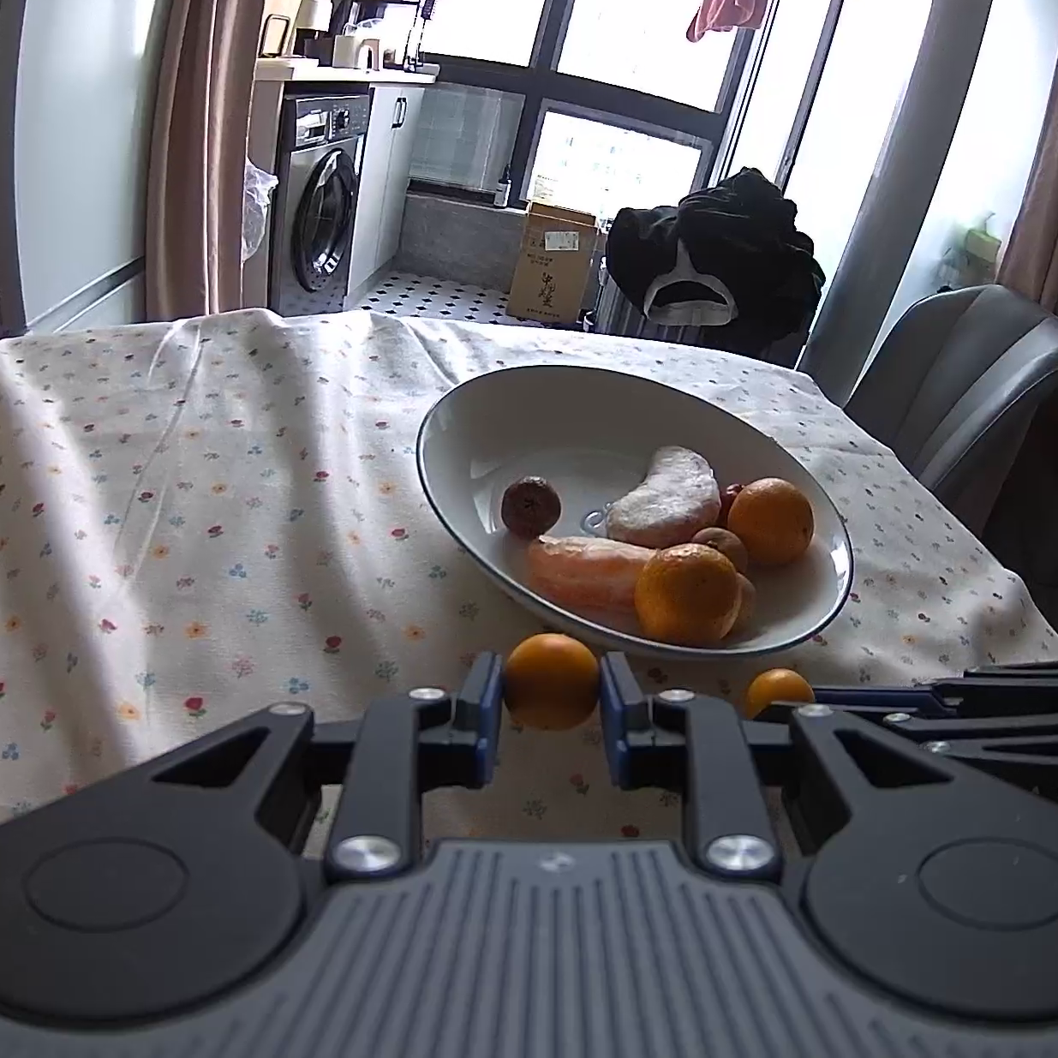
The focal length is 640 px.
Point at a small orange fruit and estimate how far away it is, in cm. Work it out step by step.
Location: (552, 682)
Endpoints: (551, 633), (551, 731)
Size in the image = 731 − 633 = 98 px
True size ≈ 2.2 cm
Distance = focal length × true size / size in the image = 640 × 2.2 / 98 = 14.4 cm
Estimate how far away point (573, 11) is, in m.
2.045
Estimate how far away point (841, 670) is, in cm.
26.6
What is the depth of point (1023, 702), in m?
0.160
